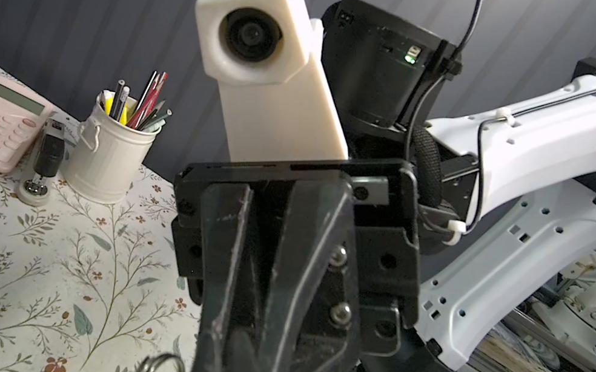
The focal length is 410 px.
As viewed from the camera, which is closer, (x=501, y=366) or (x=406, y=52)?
(x=406, y=52)

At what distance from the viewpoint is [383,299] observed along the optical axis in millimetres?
182

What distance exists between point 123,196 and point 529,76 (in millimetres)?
633

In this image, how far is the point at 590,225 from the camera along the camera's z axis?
412 mm

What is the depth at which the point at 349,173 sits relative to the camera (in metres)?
0.174

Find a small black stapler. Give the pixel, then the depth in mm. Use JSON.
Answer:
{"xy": [47, 155], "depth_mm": 430}

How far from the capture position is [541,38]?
0.664 m

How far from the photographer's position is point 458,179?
30.0cm

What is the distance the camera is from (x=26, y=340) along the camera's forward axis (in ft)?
1.091

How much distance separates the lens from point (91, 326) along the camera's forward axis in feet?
1.263

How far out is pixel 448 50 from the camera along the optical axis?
236 mm

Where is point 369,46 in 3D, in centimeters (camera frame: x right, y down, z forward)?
(3.6, -7.0, 21.8)

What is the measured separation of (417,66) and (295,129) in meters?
0.093

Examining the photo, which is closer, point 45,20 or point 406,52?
point 406,52

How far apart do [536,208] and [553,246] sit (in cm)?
3.3

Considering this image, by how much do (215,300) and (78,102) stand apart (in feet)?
2.262

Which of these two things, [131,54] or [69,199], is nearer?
[69,199]

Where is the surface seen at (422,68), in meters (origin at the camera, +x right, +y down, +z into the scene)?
(0.065, -0.061, 0.229)
